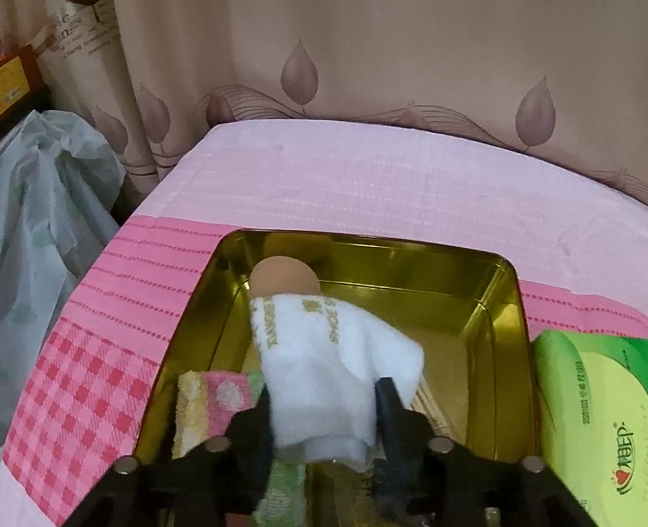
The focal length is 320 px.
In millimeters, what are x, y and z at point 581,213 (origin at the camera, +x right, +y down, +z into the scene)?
(273, -63, 249)

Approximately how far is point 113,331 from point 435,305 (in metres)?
0.242

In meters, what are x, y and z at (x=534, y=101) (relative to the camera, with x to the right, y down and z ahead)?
(0.238, -0.194, 0.265)

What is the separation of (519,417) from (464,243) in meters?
0.148

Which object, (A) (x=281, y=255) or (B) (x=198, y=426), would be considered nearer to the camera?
(B) (x=198, y=426)

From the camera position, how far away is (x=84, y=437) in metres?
0.147

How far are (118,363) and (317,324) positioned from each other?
0.570 ft

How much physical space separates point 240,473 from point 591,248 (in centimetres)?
32.6

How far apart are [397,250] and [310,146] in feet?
0.710

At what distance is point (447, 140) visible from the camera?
1.093 ft

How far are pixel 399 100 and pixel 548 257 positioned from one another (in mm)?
241

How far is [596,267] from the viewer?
8.08 inches

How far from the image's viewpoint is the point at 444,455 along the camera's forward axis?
6.6 centimetres

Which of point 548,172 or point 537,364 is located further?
point 548,172

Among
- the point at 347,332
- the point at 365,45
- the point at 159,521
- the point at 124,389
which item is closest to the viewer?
the point at 159,521

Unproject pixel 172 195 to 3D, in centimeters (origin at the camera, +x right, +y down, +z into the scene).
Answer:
(-16.4, -7.8, 31.0)

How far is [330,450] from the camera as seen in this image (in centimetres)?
8.7

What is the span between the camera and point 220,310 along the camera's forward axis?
18.0 centimetres

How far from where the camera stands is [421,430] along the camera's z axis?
0.260 ft

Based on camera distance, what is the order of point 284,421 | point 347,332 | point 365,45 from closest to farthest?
point 284,421 < point 347,332 < point 365,45

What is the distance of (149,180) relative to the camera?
44.6 centimetres

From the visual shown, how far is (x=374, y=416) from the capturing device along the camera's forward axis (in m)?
0.094

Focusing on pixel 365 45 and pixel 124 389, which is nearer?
pixel 124 389
